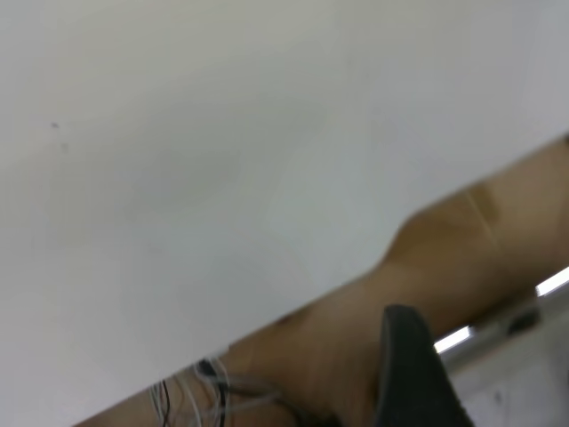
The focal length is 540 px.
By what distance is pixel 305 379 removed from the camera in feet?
4.271

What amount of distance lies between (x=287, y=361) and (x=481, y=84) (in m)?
0.973

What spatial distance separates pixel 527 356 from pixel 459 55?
0.433 metres

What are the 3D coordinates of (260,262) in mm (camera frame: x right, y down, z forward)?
(-25, 35, 448)

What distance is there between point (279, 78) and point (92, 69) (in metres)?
0.163

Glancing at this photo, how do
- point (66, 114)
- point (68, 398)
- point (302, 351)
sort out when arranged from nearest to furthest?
point (68, 398)
point (66, 114)
point (302, 351)

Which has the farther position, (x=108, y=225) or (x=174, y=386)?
(x=174, y=386)

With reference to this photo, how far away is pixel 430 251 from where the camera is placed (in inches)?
52.53

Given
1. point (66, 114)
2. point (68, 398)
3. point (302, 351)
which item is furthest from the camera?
point (302, 351)

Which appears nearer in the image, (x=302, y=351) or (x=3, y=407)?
(x=3, y=407)

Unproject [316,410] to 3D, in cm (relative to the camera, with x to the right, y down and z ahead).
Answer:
(6.2, 45.0, 129.2)

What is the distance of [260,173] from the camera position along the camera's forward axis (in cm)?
45.9

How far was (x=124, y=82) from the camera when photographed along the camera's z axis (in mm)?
473

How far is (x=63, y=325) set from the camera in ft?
1.457

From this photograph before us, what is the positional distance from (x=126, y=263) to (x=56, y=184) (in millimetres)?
91

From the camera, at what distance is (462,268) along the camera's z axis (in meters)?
1.325

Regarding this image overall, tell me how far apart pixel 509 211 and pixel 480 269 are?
0.536 feet

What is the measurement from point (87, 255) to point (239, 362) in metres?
0.918

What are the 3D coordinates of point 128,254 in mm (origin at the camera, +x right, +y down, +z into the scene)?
(-134, 29, 452)

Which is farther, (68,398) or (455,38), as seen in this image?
(455,38)

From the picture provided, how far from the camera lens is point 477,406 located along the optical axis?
69.7 cm

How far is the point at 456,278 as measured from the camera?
52.04 inches

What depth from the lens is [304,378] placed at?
130.2cm
